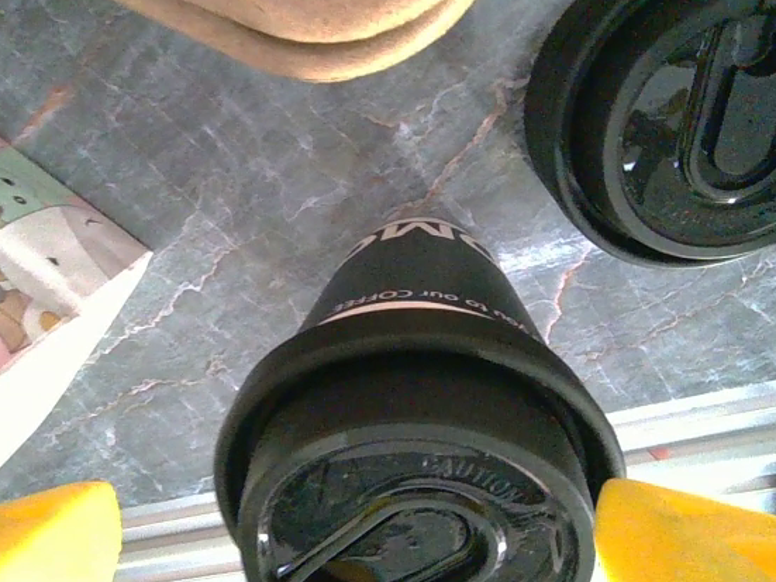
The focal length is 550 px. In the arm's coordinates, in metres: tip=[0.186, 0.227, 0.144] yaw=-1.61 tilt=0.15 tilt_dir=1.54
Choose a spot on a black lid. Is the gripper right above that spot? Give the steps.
Black lid: pixel (662, 104)
Spot straight below the gripper: (361, 474)
Gap right in the picture ≈ 0.064 m
Gap up in the picture ≈ 0.057 m
Picture right, in the arm's axes = (cos(yaw), sin(yaw)) = (cos(-1.61), sin(-1.61)) = (-0.039, -0.999)
Picture up, in the arm's axes = (-sin(yaw), cos(yaw)) = (0.999, -0.039)
Move = gap right * picture right + gap up * picture up = 0.064 * (-0.039, -0.999) + 0.057 * (0.999, -0.039) = (0.054, -0.066) m
Goal = tip + move = (0.186, 0.227) + (0.054, -0.066) = (0.240, 0.161) m
Distance to move = sqrt(0.054^2 + (-0.066)^2) = 0.085 m
Lined up (within 0.02 m)? 0.085 >= 0.02, so no
